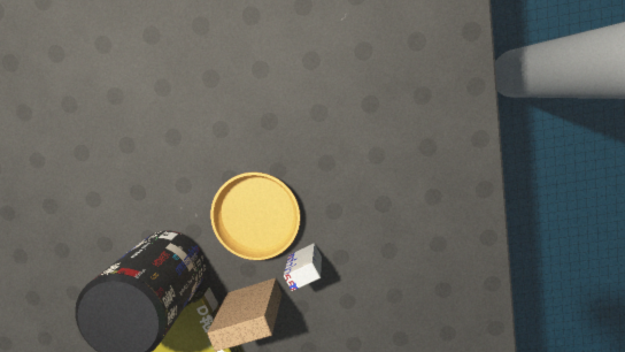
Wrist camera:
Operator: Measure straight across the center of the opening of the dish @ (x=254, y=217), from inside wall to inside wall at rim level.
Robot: 7.3 centimeters.
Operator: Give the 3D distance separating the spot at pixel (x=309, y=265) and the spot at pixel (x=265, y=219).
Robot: 7.1 centimeters.
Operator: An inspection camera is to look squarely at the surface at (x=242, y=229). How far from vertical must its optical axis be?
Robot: 0°.
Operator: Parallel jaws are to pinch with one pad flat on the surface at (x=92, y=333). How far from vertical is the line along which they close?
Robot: 1°.
